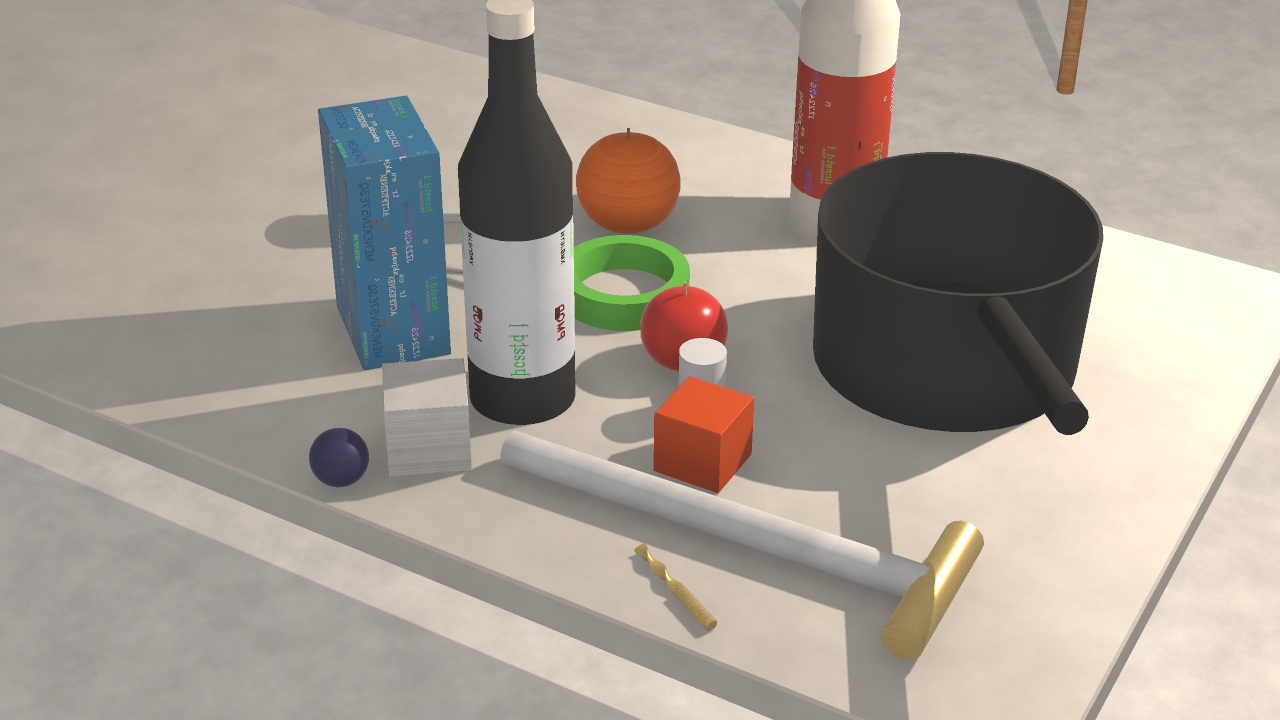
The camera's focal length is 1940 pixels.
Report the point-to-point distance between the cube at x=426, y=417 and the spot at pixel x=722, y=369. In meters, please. 0.21
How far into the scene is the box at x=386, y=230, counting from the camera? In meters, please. 1.35
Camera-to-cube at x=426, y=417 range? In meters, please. 1.29
